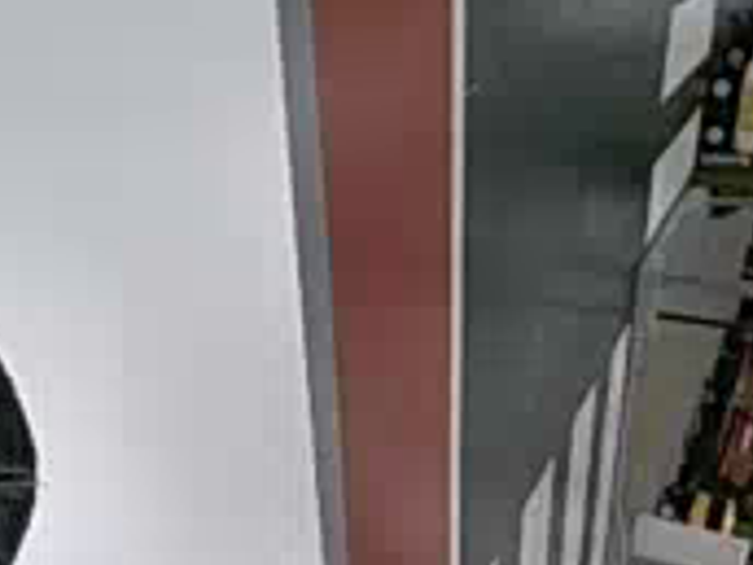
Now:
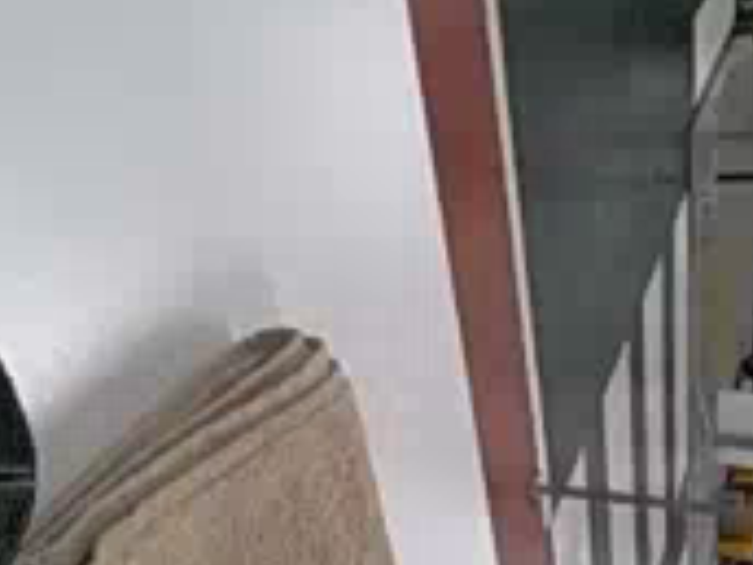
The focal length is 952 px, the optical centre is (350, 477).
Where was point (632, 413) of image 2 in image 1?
[550, 532]
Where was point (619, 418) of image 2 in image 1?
[536, 534]
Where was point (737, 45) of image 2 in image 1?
[692, 195]
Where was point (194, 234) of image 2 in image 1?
[70, 466]
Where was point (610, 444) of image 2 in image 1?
[525, 558]
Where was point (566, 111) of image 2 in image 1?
[519, 240]
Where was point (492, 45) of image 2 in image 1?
[454, 175]
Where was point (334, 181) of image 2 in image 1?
[205, 412]
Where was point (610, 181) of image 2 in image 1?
[555, 308]
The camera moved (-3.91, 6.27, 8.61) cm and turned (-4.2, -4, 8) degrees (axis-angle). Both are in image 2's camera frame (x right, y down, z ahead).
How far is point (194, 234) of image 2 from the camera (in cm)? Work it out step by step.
Match in image 1: (70, 466)
Lens distortion: small
Without the rotation = (70, 466) rotated by (4.2, 4, -8) degrees = (137, 431)
Disparity in y = 431 - 234 = 197 px
Pixels from centre = 431 - 477 = -46 px
Depth = (focal length * move down - pixels from centre * move ahead) / disparity = (952 * 6.27 - (-46) * 8.61) / 197 = (5969.04 - (-396.06)) / 197 = 6365.1 / 197 = 32.3 cm
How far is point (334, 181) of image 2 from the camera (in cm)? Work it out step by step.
Match in image 1: (205, 412)
Lens distortion: small
Without the rotation = (205, 412) rotated by (4.2, 4, -8) degrees = (259, 359)
Disparity in y = 359 - 181 = 178 px
Pixels from centre = 359 - 477 = -118 px
Depth = (focal length * move down - pixels from centre * move ahead) / disparity = (952 * 6.27 - (-118) * 8.61) / 178 = (5969.04 - (-1015.98)) / 178 = 6985.02 / 178 = 39.2 cm
